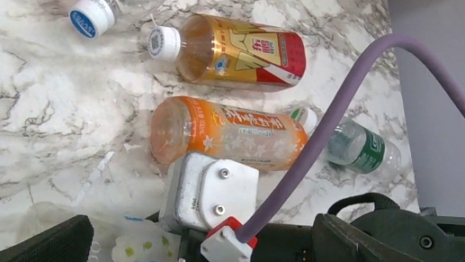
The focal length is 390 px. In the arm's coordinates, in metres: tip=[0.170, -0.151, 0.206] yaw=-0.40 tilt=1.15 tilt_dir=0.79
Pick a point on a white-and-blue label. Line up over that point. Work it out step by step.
White-and-blue label: pixel (83, 24)
Going straight down, the gripper lands at: (43, 223)
Offset right in the image: about 0.013 m
Offset up in the image: about 0.157 m
Image right, in the arm's axes = (cos(yaw), sin(yaw)) = (cos(-0.40), sin(-0.40)) = (0.921, -0.389)
Image up, in the arm's axes = (-sin(yaw), cos(yaw)) = (0.389, 0.921)
Move = offset right * image right + offset up * image up = 0.013 * (0.921, -0.389) + 0.157 * (0.389, 0.921) = (0.073, 0.140) m
New position = tip + move = (0.170, -0.151) + (0.073, 0.140) = (0.243, -0.011) m
Length of the move = sqrt(0.073^2 + 0.140^2) = 0.158 m
Lined up already (within 0.02 m)? 0.158 >= 0.02, so no
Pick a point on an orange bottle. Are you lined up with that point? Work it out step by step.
Orange bottle: pixel (231, 53)
Going straight down, the gripper lands at: (43, 223)
Offset right in the image: about 0.146 m
Offset up in the image: about 0.161 m
Image right, in the arm's axes = (cos(yaw), sin(yaw)) = (cos(-0.40), sin(-0.40)) = (0.921, -0.389)
Image up, in the arm's axes = (-sin(yaw), cos(yaw)) = (0.389, 0.921)
Move = offset right * image right + offset up * image up = 0.146 * (0.921, -0.389) + 0.161 * (0.389, 0.921) = (0.197, 0.091) m
New position = tip + move = (0.170, -0.151) + (0.197, 0.091) = (0.367, -0.060) m
Length of the move = sqrt(0.197^2 + 0.091^2) = 0.217 m
Lined up (within 0.02 m)? 0.217 >= 0.02, so no
